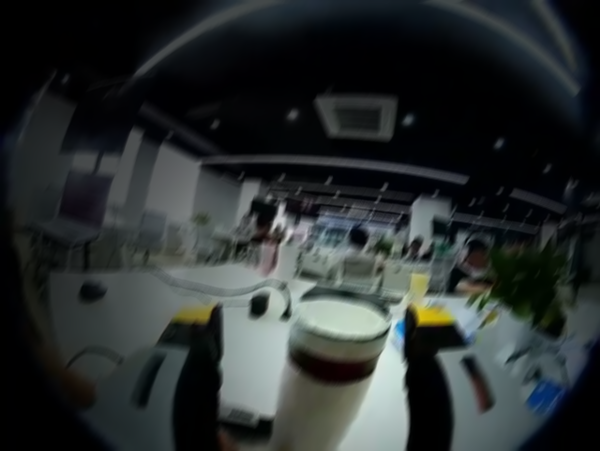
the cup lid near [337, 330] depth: 0.08 metres
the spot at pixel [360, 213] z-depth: 5.64 metres
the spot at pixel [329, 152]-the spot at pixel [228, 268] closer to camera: the spot at pixel [228, 268]
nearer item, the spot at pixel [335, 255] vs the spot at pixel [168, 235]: the spot at pixel [335, 255]
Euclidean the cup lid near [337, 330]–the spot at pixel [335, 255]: 2.31 metres
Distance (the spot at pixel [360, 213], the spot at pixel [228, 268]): 5.00 metres
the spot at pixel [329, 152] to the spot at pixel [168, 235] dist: 4.01 metres
